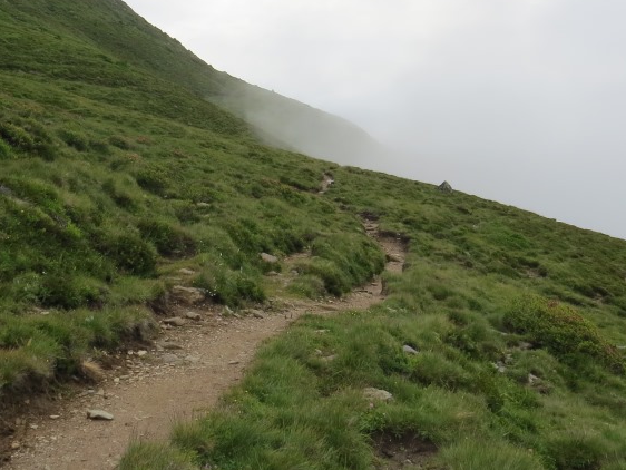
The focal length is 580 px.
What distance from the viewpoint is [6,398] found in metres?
7.54

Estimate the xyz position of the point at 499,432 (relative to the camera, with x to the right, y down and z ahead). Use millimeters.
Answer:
(2954, 3161, 10506)

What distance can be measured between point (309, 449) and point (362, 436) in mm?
1228

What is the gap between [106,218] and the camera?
15.0 m

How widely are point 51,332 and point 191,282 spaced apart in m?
5.25

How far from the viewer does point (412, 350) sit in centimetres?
1350

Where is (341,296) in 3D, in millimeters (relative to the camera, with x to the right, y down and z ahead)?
(782, 1869, 18913)

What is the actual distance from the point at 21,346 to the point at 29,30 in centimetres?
5065

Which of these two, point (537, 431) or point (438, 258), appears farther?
point (438, 258)

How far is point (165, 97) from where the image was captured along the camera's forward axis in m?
47.9

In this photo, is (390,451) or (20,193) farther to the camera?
(20,193)

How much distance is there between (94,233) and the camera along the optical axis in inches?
548

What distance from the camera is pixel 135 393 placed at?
9.26m

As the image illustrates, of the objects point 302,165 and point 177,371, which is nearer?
point 177,371

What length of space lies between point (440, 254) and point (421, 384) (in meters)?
16.2

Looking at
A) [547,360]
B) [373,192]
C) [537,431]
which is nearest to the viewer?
[537,431]

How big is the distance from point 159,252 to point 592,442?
1052 cm

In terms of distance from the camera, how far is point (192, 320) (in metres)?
13.1

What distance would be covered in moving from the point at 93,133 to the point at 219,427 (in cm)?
2043

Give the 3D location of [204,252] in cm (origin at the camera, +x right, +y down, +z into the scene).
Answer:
(-317, 47, 1643)

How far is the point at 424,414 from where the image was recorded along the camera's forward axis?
9.94 metres

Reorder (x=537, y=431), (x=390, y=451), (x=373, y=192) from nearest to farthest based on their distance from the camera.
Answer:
(x=390, y=451) < (x=537, y=431) < (x=373, y=192)

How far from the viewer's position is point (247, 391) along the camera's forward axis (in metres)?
9.55
